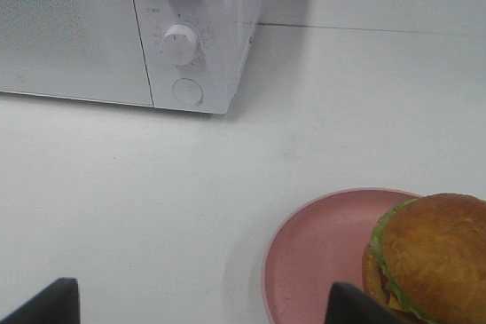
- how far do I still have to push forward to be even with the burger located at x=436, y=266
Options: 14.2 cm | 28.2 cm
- 14.2 cm
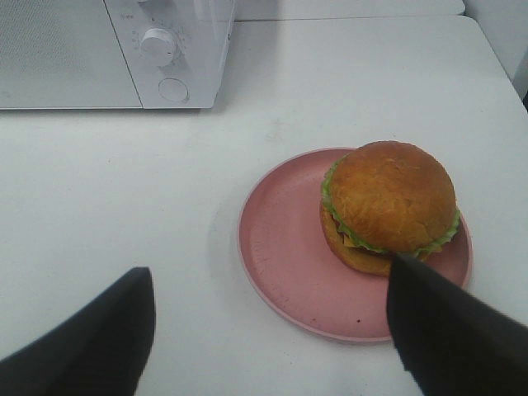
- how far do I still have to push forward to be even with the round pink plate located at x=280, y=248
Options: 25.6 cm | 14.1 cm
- 25.6 cm
